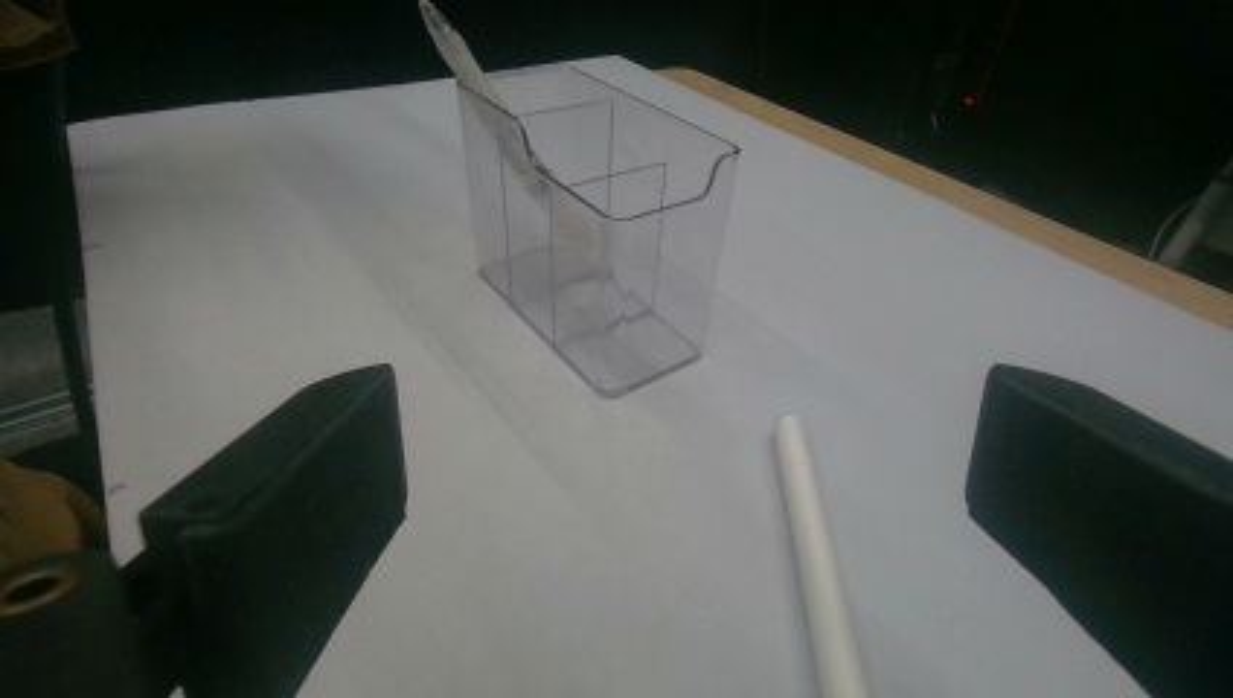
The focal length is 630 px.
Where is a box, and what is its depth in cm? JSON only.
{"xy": [603, 219], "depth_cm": 22.1}
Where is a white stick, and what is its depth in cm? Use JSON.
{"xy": [815, 568], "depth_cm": 20.6}
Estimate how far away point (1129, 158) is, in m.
1.561
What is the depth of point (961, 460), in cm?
25.9
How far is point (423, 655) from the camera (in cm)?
18.4
